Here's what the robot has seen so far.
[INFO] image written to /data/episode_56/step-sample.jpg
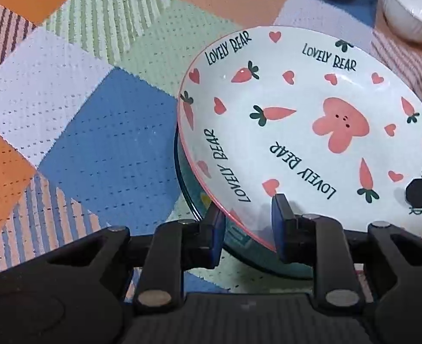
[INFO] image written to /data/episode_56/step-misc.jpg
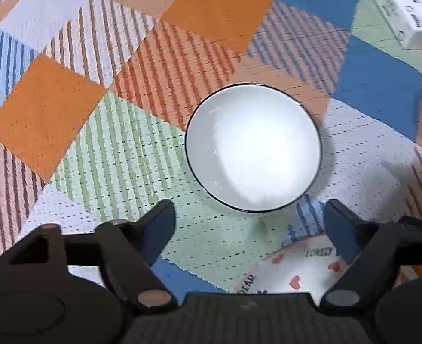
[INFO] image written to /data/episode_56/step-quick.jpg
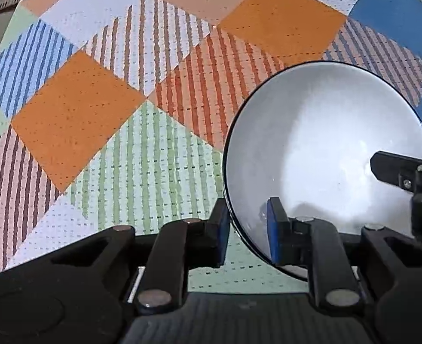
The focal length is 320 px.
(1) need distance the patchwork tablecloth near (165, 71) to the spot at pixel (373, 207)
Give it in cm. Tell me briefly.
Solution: Close to 24.2 cm.
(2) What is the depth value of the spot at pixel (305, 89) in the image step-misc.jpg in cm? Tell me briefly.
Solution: Somewhere near 35.5 cm.
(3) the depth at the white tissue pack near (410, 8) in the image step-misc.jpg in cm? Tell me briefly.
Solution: 34.8 cm or so.
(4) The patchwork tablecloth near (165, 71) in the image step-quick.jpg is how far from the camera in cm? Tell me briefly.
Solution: 32.0 cm, roughly.
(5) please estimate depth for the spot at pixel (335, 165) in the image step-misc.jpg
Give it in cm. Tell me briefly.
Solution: The depth is 32.6 cm.
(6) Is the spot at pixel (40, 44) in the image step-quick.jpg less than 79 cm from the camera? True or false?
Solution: True
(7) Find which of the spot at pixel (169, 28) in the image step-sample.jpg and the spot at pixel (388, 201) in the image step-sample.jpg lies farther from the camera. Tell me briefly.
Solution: I'd go with the spot at pixel (169, 28) in the image step-sample.jpg.
